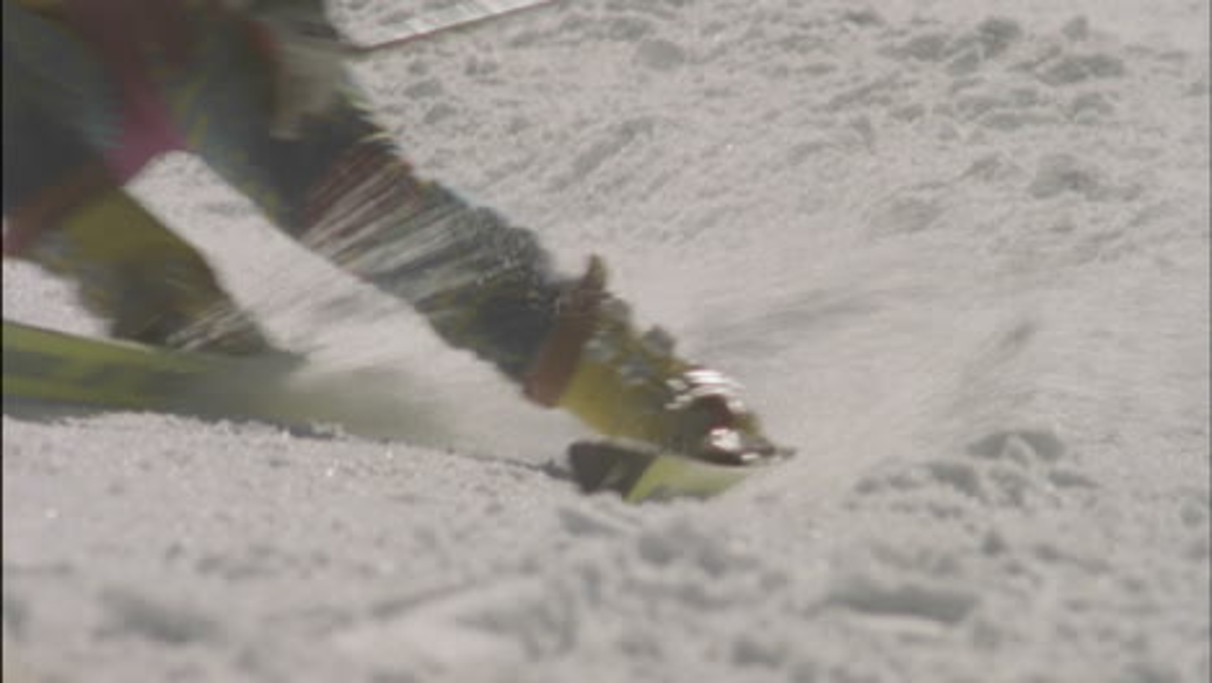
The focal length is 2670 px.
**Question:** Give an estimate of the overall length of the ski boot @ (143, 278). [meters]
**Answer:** 0.34 m

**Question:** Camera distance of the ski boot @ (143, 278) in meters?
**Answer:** 3.62 m

